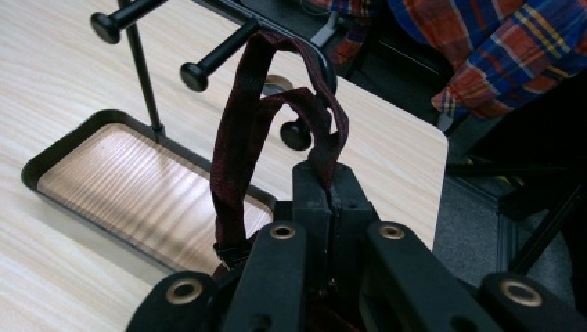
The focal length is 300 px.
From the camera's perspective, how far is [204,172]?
0.987ft

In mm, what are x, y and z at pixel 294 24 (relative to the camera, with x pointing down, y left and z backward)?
(-745, -6, -1578)

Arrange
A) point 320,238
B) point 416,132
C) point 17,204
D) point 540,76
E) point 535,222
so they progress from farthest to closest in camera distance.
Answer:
point 535,222
point 540,76
point 416,132
point 17,204
point 320,238

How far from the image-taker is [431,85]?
3.287 ft

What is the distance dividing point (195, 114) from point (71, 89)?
13.3cm

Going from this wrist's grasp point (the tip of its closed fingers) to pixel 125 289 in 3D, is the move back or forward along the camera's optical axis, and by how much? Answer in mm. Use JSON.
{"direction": "forward", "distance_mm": 125}

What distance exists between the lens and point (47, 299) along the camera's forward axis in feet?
0.728

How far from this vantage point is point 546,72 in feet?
2.562

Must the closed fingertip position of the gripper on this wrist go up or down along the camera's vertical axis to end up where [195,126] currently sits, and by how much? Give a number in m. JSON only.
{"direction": "up", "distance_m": 0.051}

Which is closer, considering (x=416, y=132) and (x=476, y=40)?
(x=416, y=132)

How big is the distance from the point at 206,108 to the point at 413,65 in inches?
33.23

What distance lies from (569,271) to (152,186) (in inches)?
61.75

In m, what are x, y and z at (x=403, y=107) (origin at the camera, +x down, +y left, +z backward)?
(-0.277, -0.523, -1.420)

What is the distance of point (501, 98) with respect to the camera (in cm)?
88.7

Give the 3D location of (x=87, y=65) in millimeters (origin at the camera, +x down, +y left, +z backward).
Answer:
(-116, 239, -347)

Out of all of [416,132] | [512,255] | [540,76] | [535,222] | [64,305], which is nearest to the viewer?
[64,305]

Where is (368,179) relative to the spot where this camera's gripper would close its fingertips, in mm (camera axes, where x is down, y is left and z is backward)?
(10, -82, -249)

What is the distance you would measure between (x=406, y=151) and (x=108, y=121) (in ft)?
1.156

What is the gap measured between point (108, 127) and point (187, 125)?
0.077 meters

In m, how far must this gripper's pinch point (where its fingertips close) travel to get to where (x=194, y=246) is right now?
0.188

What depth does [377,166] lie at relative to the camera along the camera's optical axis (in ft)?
1.232

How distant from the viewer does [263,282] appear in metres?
0.057

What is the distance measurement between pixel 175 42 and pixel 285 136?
380 millimetres

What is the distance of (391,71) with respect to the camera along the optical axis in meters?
1.546

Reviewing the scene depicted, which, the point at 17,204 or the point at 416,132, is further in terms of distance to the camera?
the point at 416,132

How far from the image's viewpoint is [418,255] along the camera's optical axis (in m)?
0.064

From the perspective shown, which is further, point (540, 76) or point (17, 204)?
point (540, 76)
